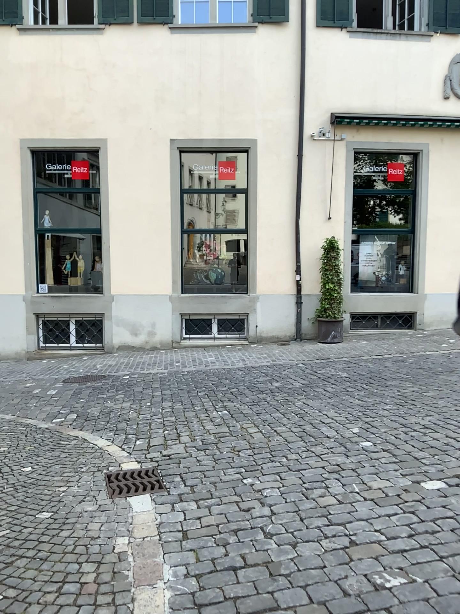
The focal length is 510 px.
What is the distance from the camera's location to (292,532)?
9.23 feet

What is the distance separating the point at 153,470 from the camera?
388 cm

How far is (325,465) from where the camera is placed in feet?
12.4

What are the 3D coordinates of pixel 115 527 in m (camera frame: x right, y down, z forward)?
(-0.68, 1.30, 2.99)

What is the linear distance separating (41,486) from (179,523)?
1.22m

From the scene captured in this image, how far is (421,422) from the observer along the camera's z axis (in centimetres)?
459

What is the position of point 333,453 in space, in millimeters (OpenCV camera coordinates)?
(803, 1164, 4012)

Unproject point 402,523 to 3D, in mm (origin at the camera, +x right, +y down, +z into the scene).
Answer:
(947, 1201, 2816)

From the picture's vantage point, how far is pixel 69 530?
9.75 ft

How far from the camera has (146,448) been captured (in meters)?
4.42

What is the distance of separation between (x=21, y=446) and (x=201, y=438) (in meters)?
1.60

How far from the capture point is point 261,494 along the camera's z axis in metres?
3.35

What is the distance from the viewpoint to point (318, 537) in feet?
8.98

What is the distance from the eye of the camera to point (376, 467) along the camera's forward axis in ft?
12.0
